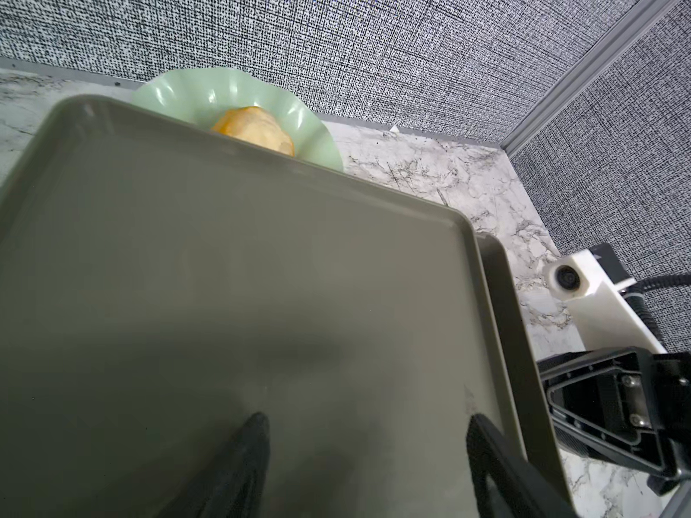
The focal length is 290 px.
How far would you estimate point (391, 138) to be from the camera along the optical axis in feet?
1.74

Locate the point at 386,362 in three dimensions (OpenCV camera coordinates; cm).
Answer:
(1.9, 4.5, 13.3)

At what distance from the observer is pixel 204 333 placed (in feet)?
0.37

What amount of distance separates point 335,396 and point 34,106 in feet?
1.36

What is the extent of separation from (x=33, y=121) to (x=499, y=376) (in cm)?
45.9

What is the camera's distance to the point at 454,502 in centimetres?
11.8

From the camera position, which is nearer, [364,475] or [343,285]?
[364,475]

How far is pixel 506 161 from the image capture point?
0.68 m

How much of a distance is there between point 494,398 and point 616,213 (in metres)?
0.66

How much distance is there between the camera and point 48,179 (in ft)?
0.37

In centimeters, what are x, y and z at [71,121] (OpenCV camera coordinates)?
(-10.8, -5.1, 12.2)

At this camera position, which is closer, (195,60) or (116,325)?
(116,325)

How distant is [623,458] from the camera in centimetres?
15.7

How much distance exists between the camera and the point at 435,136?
23.44 inches

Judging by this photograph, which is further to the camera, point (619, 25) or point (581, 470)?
point (619, 25)

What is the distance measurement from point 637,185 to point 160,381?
78.9 centimetres

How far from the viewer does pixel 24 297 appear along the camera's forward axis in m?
0.10

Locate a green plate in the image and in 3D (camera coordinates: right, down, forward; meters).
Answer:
[172,94], at (-0.186, -0.167, 0.325)
